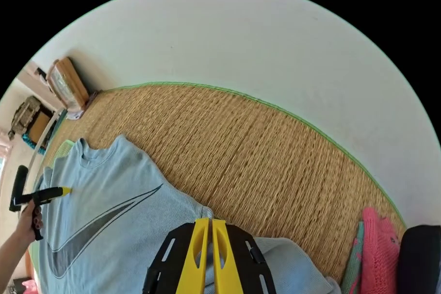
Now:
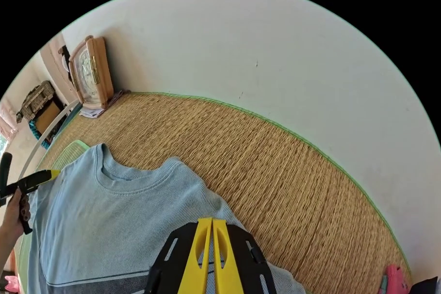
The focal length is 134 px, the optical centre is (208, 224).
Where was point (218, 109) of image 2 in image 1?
[159, 88]
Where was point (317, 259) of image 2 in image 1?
[235, 188]
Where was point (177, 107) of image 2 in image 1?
[131, 96]
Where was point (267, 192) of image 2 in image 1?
[183, 140]
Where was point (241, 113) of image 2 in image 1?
[176, 86]
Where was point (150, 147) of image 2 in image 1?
[111, 132]
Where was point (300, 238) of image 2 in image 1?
[212, 170]
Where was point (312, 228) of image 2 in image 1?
[228, 160]
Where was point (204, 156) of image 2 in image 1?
[142, 128]
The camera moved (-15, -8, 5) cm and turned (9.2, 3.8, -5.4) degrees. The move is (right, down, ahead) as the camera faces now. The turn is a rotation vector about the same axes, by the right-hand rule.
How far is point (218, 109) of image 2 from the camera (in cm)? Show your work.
Match in image 1: (159, 88)
Lens distortion: too large to triangulate
Estimated depth ≈ 25.9 cm
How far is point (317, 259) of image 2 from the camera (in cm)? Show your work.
Match in image 1: (235, 188)
Lens distortion: too large to triangulate
Estimated depth ≈ 18.1 cm
